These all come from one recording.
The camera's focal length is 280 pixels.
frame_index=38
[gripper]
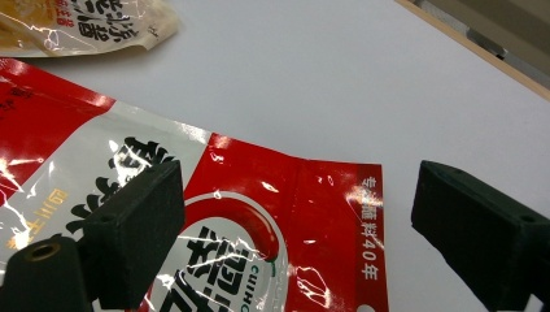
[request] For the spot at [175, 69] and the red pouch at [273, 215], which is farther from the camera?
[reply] the spot at [175, 69]
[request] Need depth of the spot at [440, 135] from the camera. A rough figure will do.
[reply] 22 centimetres
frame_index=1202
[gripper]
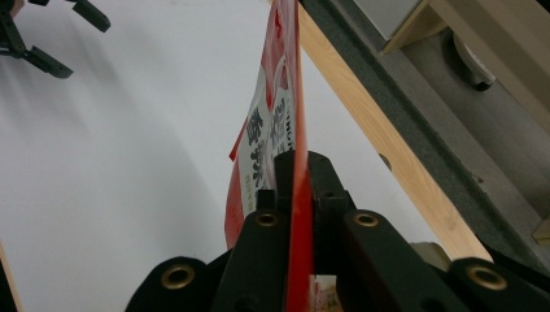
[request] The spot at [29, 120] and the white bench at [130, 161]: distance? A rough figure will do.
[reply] 13 centimetres
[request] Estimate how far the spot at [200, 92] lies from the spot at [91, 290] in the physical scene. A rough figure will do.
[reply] 29 centimetres
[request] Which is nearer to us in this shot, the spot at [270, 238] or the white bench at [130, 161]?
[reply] the spot at [270, 238]
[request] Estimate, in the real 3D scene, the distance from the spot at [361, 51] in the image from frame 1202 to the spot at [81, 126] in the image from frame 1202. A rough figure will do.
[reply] 145 centimetres
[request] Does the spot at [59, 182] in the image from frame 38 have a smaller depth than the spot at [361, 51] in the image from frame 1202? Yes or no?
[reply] yes
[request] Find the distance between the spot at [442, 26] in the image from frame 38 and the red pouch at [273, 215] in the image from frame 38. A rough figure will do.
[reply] 41 centimetres
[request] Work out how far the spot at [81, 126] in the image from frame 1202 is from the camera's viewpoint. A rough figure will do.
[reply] 37 centimetres
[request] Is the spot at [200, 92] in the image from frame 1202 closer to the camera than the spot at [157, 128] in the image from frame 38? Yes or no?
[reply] no
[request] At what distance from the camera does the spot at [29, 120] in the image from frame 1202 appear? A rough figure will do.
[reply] 35 centimetres
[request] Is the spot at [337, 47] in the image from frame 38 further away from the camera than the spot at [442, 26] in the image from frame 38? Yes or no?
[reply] no
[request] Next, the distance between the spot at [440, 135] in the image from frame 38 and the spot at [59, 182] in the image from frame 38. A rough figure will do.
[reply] 25 centimetres
